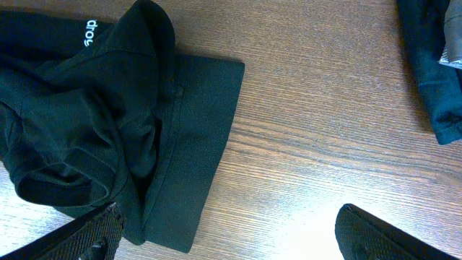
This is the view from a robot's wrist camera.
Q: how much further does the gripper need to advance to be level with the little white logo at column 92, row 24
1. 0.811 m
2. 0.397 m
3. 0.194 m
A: 3. 0.194 m
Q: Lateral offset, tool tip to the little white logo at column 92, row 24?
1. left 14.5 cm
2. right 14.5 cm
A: 1. left 14.5 cm
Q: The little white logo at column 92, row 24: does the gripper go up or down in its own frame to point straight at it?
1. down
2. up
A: 2. up
